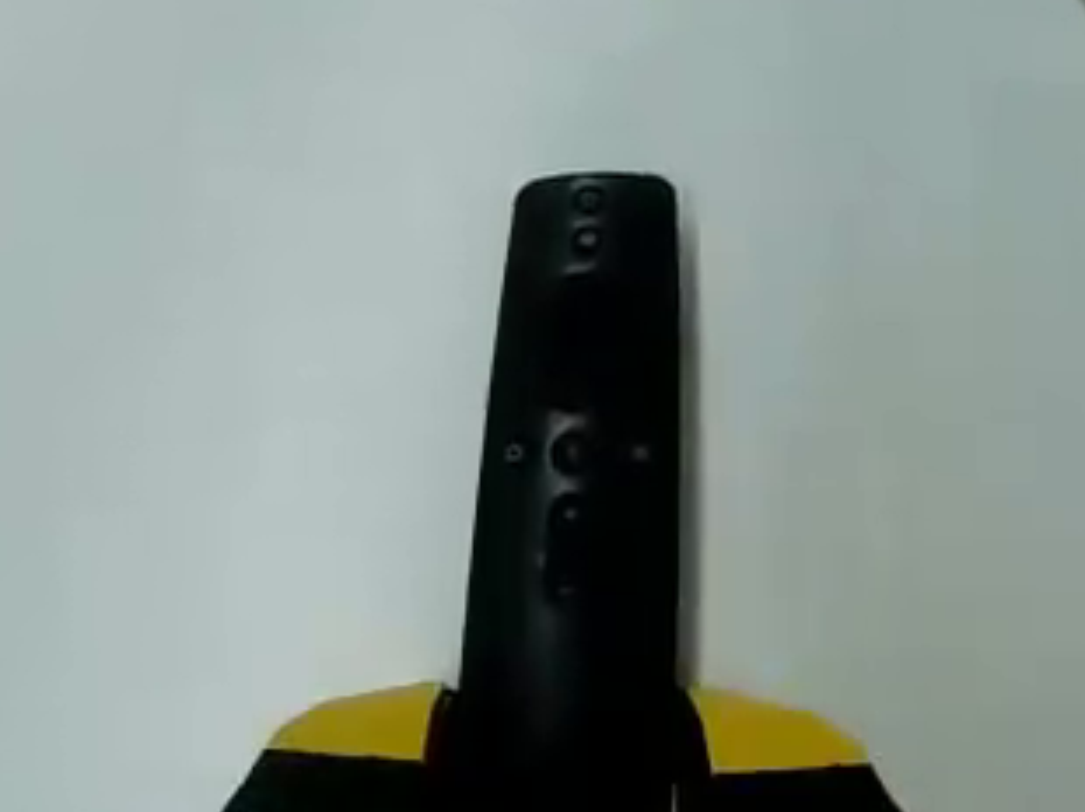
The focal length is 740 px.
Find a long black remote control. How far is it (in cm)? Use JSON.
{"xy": [558, 733], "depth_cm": 9.9}
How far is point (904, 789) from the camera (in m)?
0.11
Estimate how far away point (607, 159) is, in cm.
18.9
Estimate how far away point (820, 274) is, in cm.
17.0
